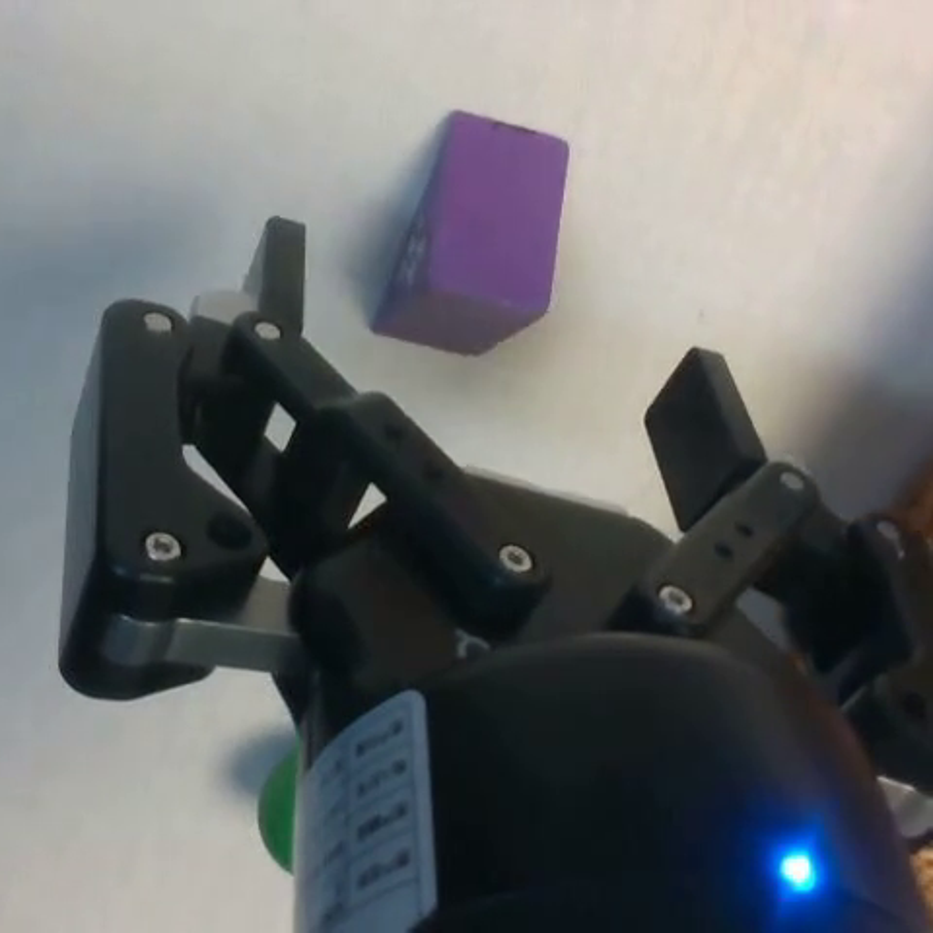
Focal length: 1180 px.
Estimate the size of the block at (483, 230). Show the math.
Physical size ≈ 5.6 cm
Endpoints: (450, 349), (513, 127)
Size in pixels = √((513 − 450)² + (349 − 127)²) = 231 px
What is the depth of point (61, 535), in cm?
33.3
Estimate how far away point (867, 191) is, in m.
0.282
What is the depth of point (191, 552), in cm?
14.3
